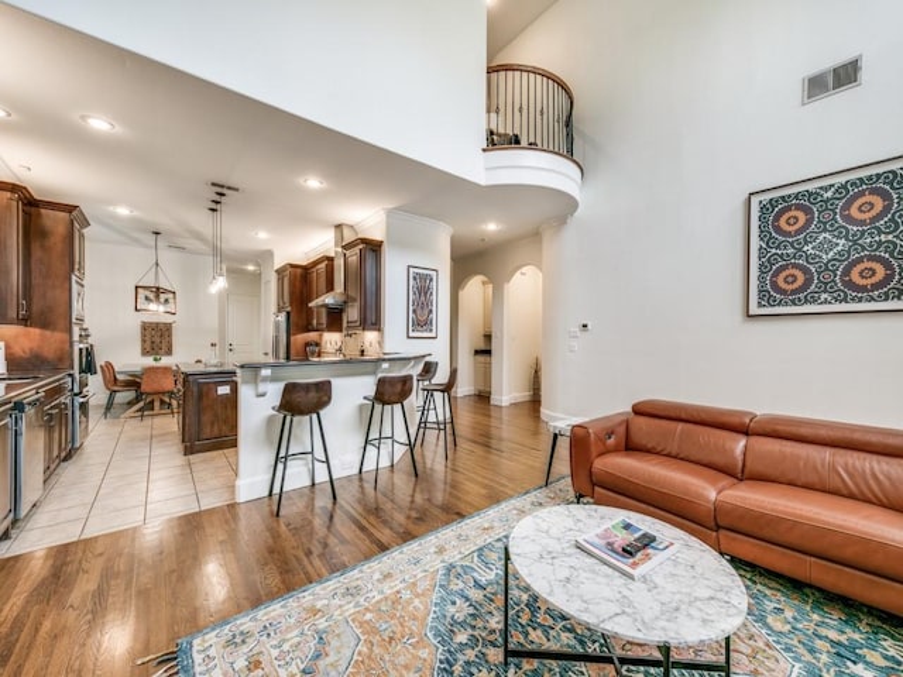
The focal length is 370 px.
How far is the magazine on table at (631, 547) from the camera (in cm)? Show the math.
Edges: (575, 541), (674, 546)
Actual size ≈ 39.6 cm
Size in pixels = √((674 - 575)² + (546 - 541)²) = 99 px
Depth = focal length · actual size / size in pixels = 370 · 39.6 / 99 = 148.0 cm
